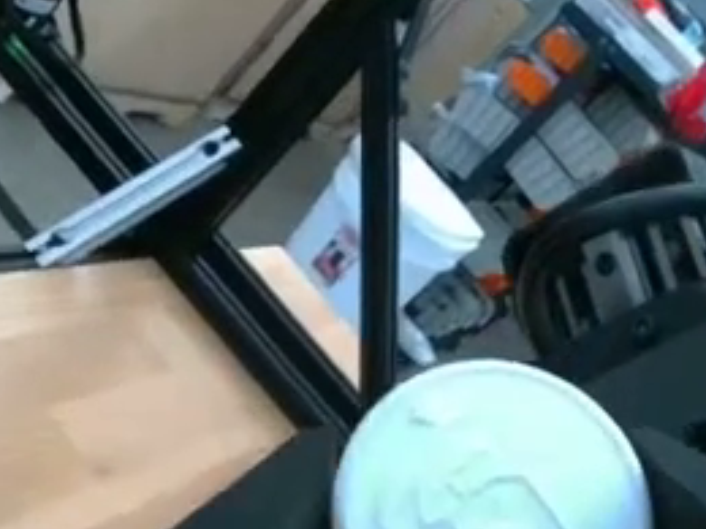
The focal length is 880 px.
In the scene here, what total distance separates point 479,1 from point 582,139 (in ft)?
4.606

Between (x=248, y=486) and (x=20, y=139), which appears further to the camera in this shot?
(x=20, y=139)

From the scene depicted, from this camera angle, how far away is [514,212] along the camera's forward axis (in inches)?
112.61

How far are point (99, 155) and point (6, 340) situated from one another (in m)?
0.215

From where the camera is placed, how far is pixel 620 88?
2576mm

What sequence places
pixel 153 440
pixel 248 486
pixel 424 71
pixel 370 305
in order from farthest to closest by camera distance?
pixel 424 71
pixel 370 305
pixel 153 440
pixel 248 486

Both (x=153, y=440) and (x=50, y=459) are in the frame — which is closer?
(x=50, y=459)

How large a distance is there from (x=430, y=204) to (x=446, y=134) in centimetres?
45.6

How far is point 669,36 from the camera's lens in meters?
2.438

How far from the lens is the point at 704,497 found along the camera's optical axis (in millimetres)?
81

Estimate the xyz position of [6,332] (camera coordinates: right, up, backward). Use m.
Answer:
(-0.182, -0.036, -0.468)

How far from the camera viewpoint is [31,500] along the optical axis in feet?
1.294

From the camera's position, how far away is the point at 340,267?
2506mm

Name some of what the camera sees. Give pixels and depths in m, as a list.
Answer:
- white cap (490,505): 0.089 m

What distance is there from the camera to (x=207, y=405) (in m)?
0.541

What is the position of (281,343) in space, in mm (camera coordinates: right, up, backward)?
(-50, -57, -629)

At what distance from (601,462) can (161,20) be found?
8.991 feet

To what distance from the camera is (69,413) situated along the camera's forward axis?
1.486 ft
